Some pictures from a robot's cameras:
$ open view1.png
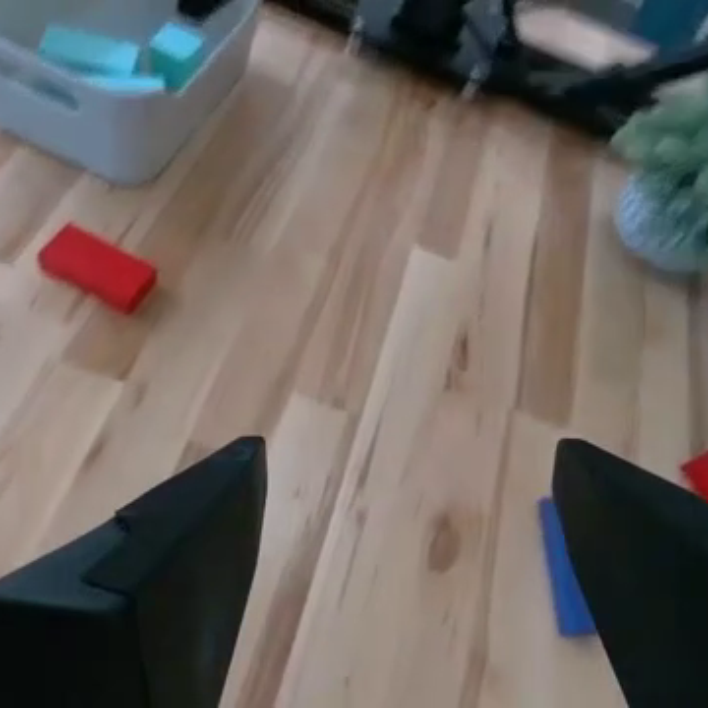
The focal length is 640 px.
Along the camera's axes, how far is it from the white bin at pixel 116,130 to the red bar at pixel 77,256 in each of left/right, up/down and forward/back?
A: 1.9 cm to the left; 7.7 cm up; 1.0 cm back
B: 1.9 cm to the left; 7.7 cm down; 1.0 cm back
B
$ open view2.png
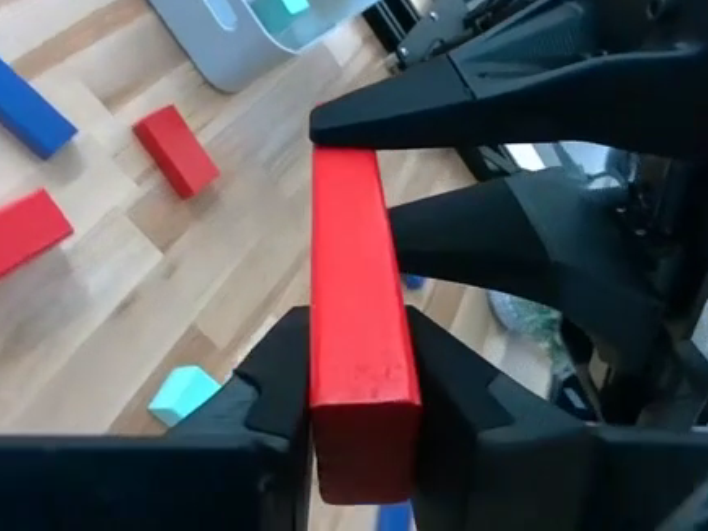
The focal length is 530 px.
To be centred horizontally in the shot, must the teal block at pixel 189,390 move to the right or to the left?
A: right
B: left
A
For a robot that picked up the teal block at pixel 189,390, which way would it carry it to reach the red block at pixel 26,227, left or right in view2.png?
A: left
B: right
A
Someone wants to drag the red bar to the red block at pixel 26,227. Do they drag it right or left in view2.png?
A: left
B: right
A
